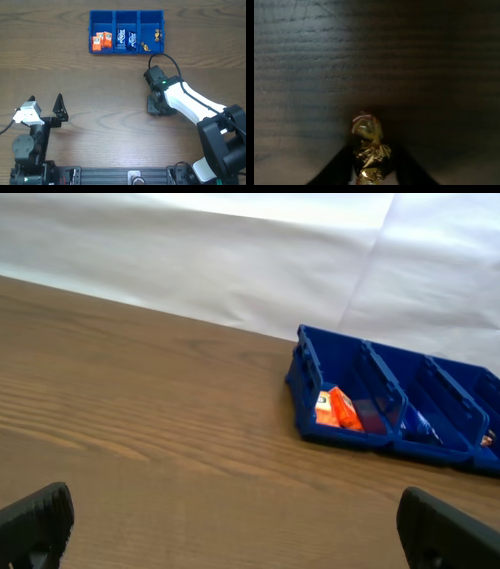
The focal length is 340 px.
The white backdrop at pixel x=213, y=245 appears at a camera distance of 54.0 cm.
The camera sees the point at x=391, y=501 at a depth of 35.4 cm.
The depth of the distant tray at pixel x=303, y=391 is 41.0 cm.
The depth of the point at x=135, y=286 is 57.5 cm.
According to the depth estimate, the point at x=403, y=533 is 9.2 cm from the camera.
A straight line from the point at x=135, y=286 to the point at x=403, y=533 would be 57.7 cm long.
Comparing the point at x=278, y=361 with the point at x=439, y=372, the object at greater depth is the point at x=278, y=361.
